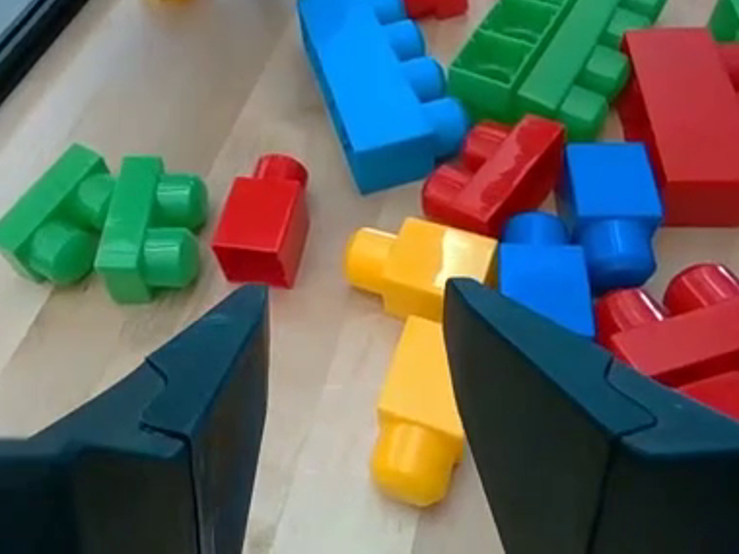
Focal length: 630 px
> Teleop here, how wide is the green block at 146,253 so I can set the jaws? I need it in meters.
0.042m, roughly.
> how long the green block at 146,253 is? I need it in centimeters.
Around 6.2cm long.
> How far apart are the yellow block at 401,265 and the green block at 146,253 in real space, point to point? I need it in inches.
My estimate is 4.4in.
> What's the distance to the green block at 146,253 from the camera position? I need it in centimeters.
I'd say 27.6cm.
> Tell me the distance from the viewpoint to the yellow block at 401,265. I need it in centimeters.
It's 24.7cm away.
